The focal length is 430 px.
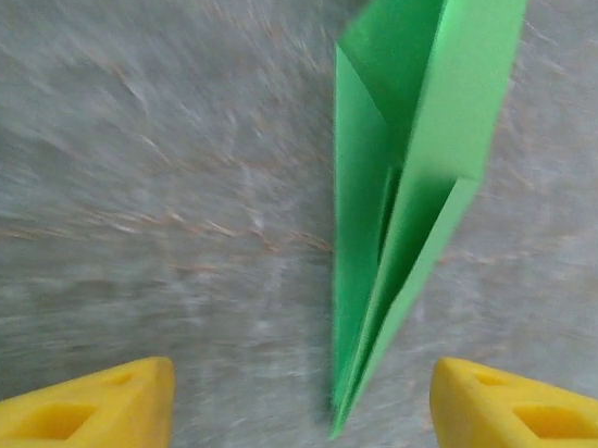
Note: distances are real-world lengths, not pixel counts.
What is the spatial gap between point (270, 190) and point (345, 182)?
0.031 meters

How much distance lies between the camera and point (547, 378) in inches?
10.40

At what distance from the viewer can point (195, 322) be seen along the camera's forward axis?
11.7cm

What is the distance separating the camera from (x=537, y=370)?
10.02 inches

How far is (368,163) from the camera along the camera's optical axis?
152 millimetres

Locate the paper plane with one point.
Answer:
(408, 178)

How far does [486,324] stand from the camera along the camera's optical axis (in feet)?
0.701

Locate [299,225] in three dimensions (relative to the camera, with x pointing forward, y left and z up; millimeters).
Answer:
(137, 0, 0)

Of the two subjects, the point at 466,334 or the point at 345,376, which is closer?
the point at 345,376

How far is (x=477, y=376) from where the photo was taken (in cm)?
8.1

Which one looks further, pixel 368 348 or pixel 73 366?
pixel 368 348

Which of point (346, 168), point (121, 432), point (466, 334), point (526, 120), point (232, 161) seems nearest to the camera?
point (121, 432)

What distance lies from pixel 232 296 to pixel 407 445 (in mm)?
112

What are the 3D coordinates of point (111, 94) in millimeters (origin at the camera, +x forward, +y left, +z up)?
(100, 45, 31)

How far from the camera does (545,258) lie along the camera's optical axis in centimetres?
25.1

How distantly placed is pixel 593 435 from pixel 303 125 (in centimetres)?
10.5

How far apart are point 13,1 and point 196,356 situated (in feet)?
0.307

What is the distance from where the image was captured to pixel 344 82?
0.144 meters
